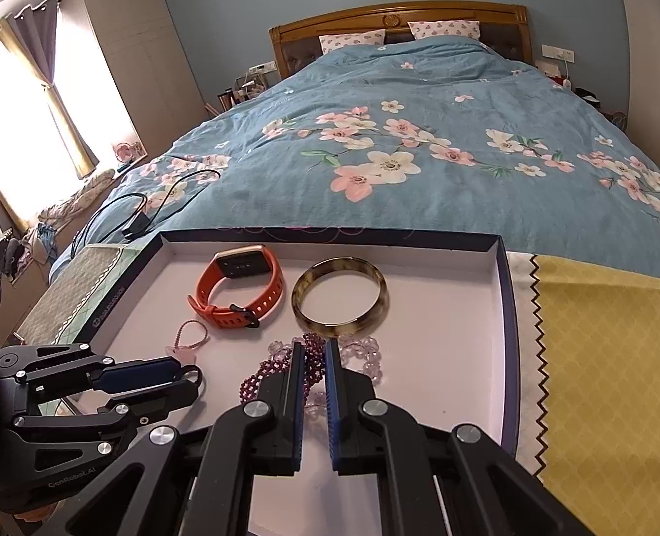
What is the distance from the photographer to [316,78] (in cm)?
131.9

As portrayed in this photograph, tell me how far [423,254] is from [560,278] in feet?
0.33

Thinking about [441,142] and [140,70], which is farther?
[140,70]

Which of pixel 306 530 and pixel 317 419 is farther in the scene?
pixel 317 419

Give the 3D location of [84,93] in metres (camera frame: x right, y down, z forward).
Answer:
(-1.918, -1.427, 1.497)

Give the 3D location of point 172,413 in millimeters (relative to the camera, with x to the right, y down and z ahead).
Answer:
(-100, 93, 158)

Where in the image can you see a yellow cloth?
(616, 360)

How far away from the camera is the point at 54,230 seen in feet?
4.52

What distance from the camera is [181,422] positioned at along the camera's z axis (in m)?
0.15

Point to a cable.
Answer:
[138, 217]

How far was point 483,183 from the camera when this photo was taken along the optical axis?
0.40 meters

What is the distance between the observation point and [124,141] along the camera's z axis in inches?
76.59

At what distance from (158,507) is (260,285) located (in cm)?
18.9

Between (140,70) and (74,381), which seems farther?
(140,70)

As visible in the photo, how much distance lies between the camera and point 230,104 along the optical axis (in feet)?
6.83

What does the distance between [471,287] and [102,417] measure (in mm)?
225

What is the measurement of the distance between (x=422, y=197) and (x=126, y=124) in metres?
2.48

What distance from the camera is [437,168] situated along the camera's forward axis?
44.0cm

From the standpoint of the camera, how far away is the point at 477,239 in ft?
0.58

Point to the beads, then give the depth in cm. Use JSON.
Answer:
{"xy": [313, 360], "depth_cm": 13.1}
